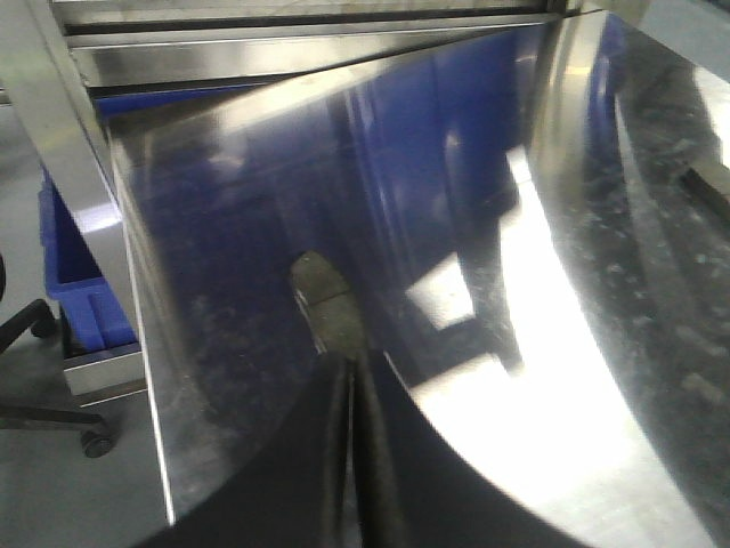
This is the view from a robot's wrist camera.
> Are the camera and point (468, 467) more than 5.5 inches apart?
No.
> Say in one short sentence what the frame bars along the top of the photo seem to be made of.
The bars seem to be made of shiny metal.
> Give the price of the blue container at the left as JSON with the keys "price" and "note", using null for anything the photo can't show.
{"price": null, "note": "The price can't be told from the photo."}
> Order point (512, 461) and point (121, 441) by distance to the camera: which is closest?
Point (512, 461) is closer.
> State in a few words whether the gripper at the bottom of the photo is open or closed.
It looks closed.
> distance camera the steel worktop at pixel (548, 434)
The camera is 13 inches from the steel worktop at pixel (548, 434).
> Is point (97, 329) nearer than 20 inches to the camera or not?
No.
